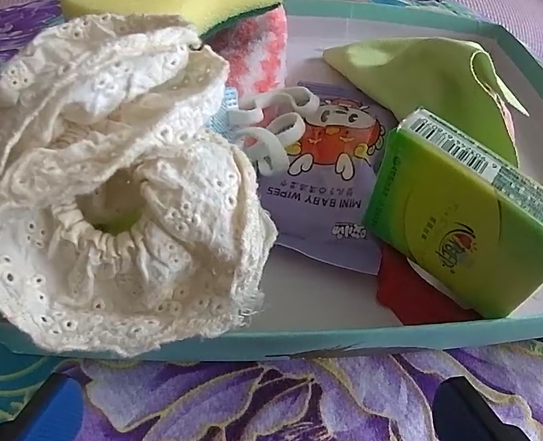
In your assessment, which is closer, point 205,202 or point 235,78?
point 205,202

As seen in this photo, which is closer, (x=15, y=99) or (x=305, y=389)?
(x=15, y=99)

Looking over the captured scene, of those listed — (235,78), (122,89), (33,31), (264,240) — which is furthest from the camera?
(33,31)

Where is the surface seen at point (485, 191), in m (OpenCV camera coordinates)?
(0.060, -0.009, 0.107)

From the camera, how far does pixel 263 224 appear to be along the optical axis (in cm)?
12.4

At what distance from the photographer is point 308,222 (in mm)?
166

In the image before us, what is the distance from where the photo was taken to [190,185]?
10.8 centimetres

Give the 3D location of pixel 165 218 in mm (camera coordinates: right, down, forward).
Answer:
(-27, -1, 106)

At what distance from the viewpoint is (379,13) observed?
0.27 m

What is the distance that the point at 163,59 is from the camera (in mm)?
106

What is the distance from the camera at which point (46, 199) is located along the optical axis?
0.09 metres

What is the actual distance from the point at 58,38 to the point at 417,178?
0.413 feet

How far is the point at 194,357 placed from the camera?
5.11 inches

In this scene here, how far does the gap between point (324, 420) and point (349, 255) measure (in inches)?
2.39

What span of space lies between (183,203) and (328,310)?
73mm

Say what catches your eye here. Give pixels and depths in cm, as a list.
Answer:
- red cloth [411, 292]: 14.5 cm

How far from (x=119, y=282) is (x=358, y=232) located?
8.9 centimetres

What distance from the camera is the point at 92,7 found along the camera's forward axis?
0.472 ft
